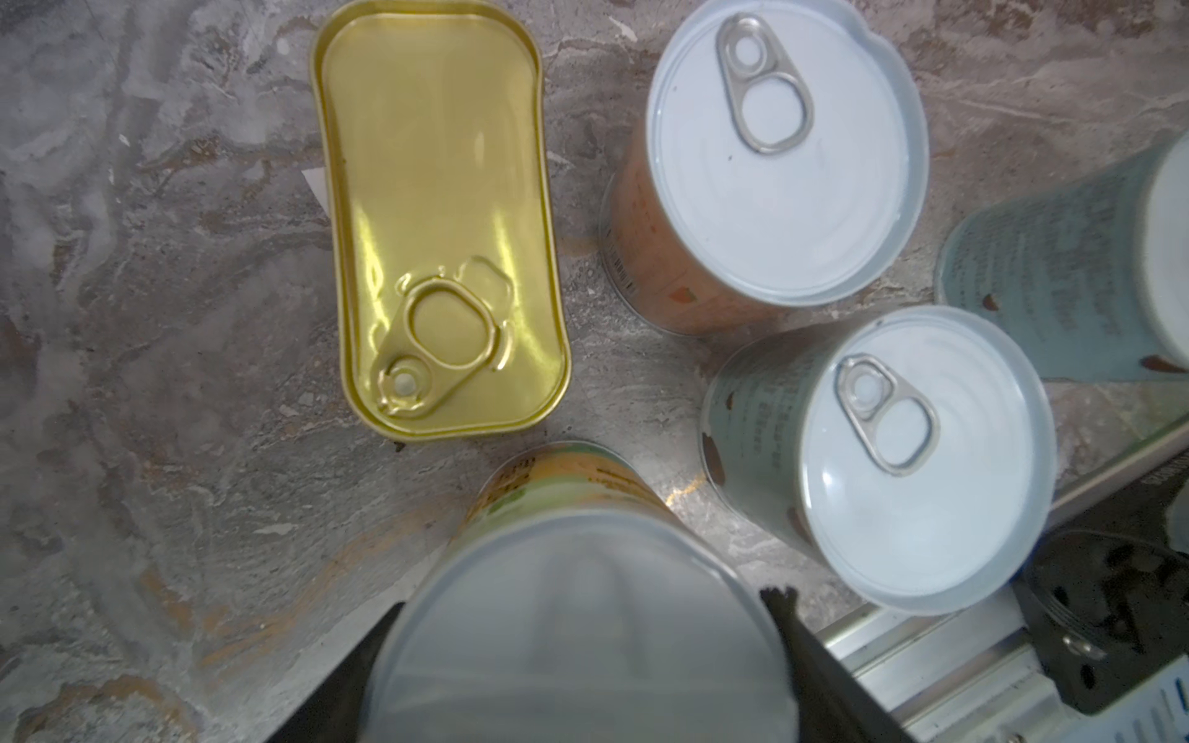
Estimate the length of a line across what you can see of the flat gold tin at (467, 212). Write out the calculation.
Physical size ≈ 5.3 cm
Endpoints: (332, 226), (549, 205)
Apparent size = √((549 - 332)² + (226 - 205)²) = 218 px
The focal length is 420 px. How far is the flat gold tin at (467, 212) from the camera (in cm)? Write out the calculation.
Distance = focal length · physical size / apparent size = 420 · 5.3 / 218 = 10.2 cm
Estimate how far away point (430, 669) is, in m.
0.065
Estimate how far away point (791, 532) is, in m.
0.117
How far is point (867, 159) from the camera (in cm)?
10.5
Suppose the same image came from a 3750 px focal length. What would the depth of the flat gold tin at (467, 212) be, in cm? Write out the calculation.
Distance = focal length · physical size / apparent size = 3750 · 5.3 / 218 = 91.2 cm
